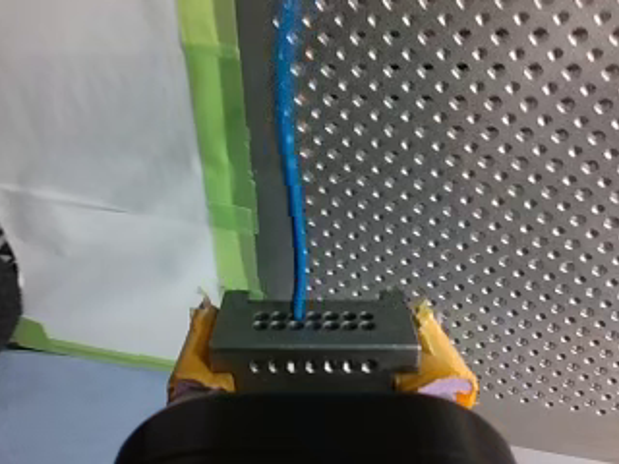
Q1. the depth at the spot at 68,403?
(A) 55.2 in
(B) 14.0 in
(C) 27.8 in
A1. (C) 27.8 in

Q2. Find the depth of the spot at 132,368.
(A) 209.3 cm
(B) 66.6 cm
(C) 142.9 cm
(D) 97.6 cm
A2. (B) 66.6 cm

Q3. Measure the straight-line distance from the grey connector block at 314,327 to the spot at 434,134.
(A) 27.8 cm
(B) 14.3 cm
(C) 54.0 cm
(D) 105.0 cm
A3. (A) 27.8 cm

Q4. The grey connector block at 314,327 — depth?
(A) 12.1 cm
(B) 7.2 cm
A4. (A) 12.1 cm

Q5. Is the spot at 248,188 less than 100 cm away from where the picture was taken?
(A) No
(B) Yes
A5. (B) Yes

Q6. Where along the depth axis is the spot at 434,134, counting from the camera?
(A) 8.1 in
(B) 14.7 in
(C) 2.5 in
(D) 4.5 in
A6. (B) 14.7 in

